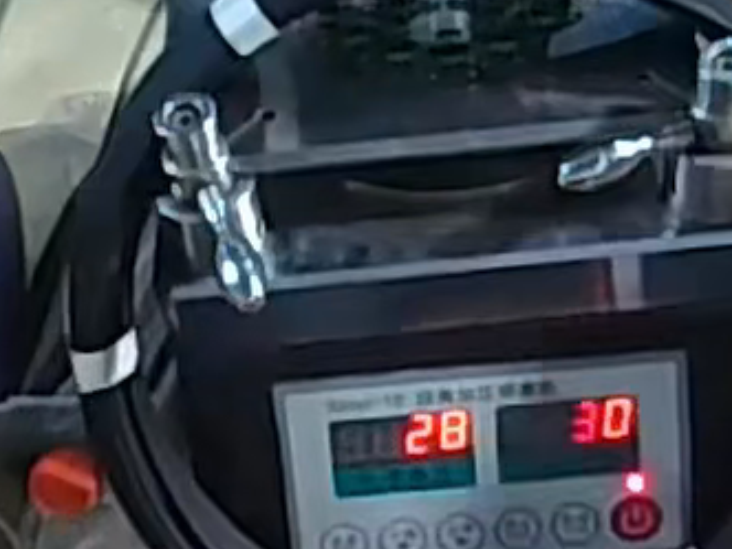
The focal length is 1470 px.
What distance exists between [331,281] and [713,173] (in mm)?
136

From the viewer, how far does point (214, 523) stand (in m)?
0.536

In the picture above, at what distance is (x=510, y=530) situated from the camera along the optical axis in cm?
56.2

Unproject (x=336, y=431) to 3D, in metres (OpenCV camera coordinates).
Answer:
(-0.011, 0.058, 0.549)

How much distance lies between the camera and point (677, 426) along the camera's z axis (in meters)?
0.547

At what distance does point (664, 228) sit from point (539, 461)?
0.346ft

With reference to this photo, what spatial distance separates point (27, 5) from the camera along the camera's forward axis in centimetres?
92.6

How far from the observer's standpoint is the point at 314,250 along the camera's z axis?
50.9 cm

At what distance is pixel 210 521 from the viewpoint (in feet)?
1.754

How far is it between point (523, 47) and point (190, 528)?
0.205 m

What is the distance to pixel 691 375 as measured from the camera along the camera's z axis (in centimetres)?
54.1

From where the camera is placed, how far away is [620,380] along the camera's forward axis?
54.6cm

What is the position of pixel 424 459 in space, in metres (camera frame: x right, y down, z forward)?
(0.022, 0.069, 0.552)

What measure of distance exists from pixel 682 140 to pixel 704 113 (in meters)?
0.012

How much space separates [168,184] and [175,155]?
0.011 m

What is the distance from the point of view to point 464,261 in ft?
1.667

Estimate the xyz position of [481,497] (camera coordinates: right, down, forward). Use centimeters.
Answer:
(4.4, 8.4, 55.8)
